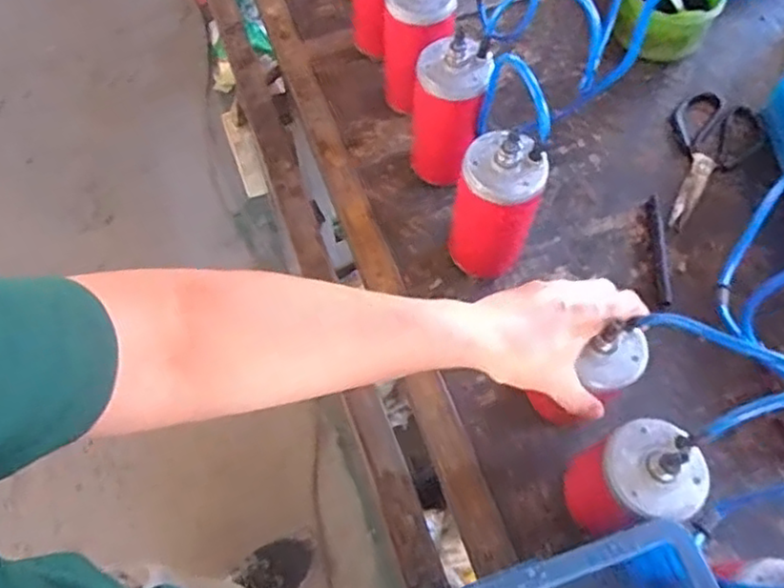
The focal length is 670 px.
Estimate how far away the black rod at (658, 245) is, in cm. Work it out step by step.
Edges: (651, 195), (667, 307)
Real size ≈ 12.4 cm
Apparent size = √((667 - 651)² + (307 - 195)²) = 113 px
Depth = focal length · real size / apparent size = 670 · 12.4 / 113 = 73.5 cm
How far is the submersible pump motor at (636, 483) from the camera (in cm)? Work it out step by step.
Edges: (563, 477), (710, 476)
Real size ≈ 12.1 cm
Apparent size = √((710 - 563)² + (477 - 476)²) = 147 px
Depth = focal length · real size / apparent size = 670 · 12.1 / 147 = 55.1 cm
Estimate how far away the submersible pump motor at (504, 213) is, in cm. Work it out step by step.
Edges: (516, 131), (474, 277)
Real size ≈ 15.1 cm
Apparent size = √((516 - 474)² + (277 - 131)²) = 152 px
Depth = focal length · real size / apparent size = 670 · 15.1 / 152 = 66.6 cm
